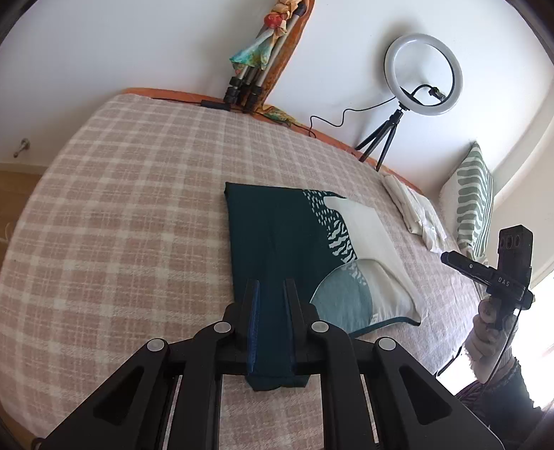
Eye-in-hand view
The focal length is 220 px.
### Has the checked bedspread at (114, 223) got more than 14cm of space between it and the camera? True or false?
true

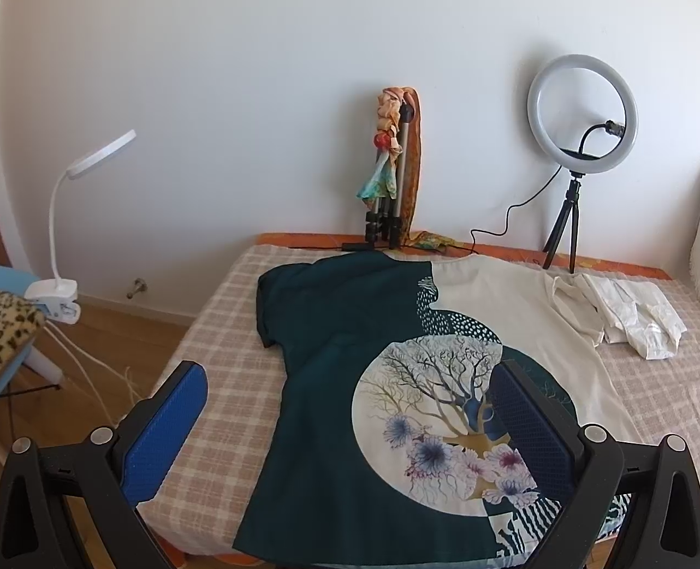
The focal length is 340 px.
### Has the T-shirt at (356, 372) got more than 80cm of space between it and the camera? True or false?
false

